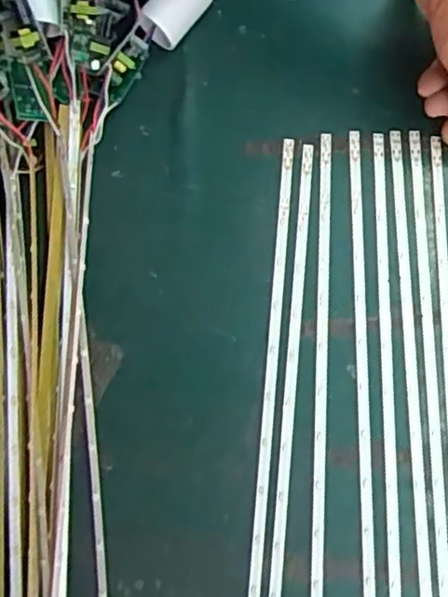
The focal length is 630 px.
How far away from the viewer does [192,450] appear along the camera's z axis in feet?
1.190

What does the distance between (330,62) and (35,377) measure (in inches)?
10.06

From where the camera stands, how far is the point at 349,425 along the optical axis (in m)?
0.356

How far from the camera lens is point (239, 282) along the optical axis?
1.216ft

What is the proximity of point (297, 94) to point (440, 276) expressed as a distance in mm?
140

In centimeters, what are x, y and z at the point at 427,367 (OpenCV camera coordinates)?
(11.5, 3.9, 35.7)

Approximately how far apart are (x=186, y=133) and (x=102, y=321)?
0.123 meters

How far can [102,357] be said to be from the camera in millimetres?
368

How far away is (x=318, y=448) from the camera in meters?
0.354

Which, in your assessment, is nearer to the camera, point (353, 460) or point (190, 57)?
point (353, 460)

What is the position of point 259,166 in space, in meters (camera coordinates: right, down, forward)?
(0.021, -0.079, 0.376)

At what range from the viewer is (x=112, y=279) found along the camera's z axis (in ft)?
1.227

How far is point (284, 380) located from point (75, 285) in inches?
5.01

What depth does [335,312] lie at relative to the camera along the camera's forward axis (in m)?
0.365

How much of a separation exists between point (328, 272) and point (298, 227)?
3.2 centimetres

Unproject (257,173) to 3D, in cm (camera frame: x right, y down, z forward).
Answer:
(2.0, -7.5, 37.6)

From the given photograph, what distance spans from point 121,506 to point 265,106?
246 millimetres

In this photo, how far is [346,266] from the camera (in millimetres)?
370

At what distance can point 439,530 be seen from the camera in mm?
345

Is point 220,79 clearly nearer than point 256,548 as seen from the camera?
No
